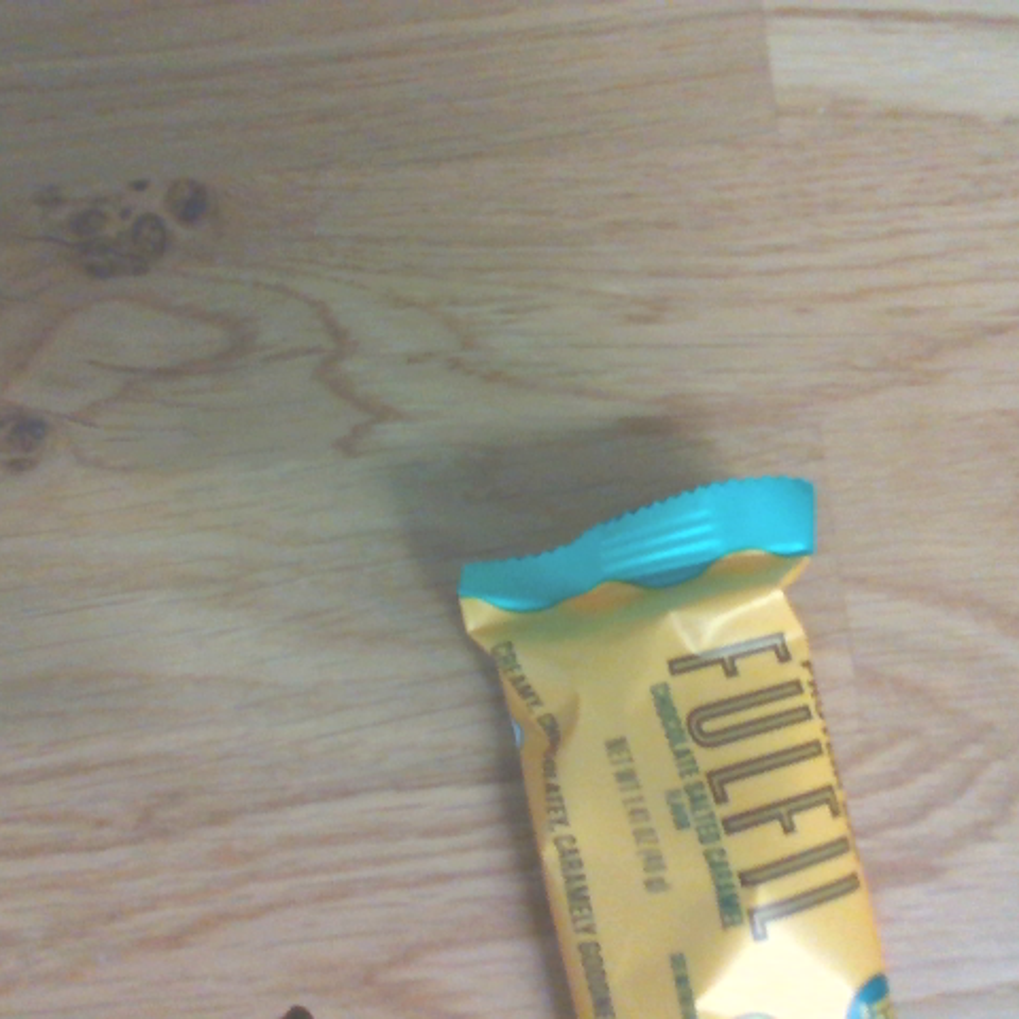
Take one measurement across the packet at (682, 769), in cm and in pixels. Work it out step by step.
True size ≈ 4.6 cm
Edges: (528, 794), (830, 747)
Size in pixels = √((830 − 528)² + (794 − 747)²) = 306 px
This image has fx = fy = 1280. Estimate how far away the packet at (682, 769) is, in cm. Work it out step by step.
Distance from the camera = focal length × true size ÷ size in pixels = 1280 × 4.6 ÷ 306 = 19.2 cm
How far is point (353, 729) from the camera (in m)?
0.21
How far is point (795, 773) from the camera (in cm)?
19.1
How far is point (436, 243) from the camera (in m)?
0.22
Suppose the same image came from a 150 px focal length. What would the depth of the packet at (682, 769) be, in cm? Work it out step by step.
Distance from the camera = focal length × true size ÷ size in pixels = 150 × 4.6 ÷ 306 = 2.3 cm
